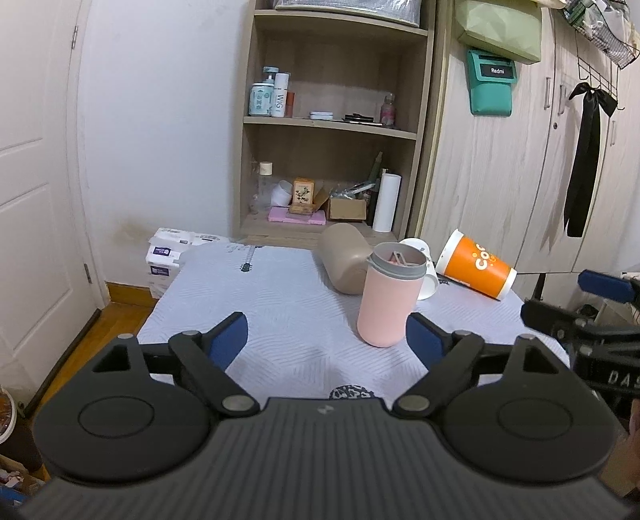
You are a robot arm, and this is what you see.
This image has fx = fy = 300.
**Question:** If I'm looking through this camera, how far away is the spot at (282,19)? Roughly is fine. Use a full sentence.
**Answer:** Seen from the camera, the spot at (282,19) lies at a depth of 61 centimeters.

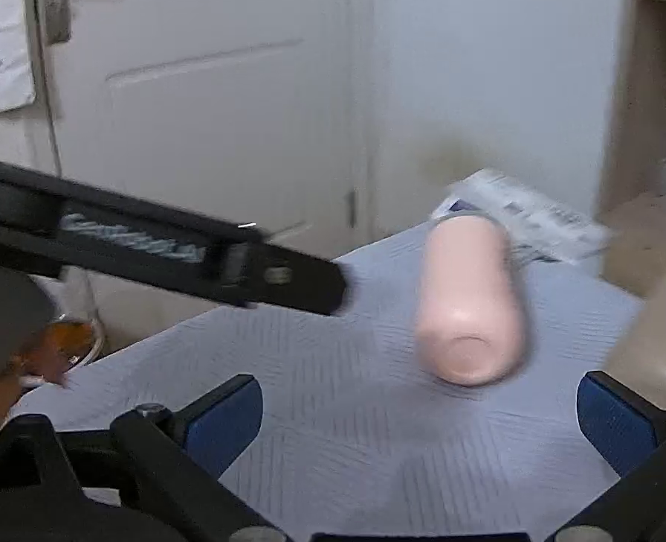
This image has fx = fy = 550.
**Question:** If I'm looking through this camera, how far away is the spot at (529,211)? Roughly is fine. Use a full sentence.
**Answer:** Seen from the camera, the spot at (529,211) lies at a depth of 93 centimeters.

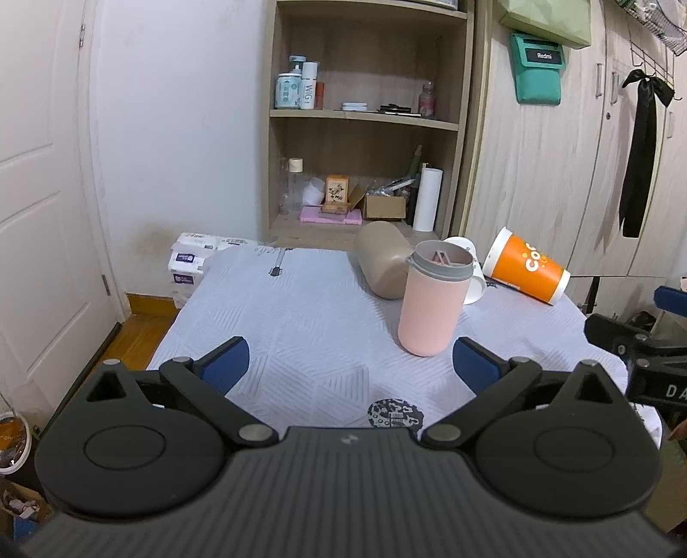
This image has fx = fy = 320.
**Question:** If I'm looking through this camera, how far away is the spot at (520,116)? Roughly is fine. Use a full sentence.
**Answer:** Seen from the camera, the spot at (520,116) lies at a depth of 62 centimeters.

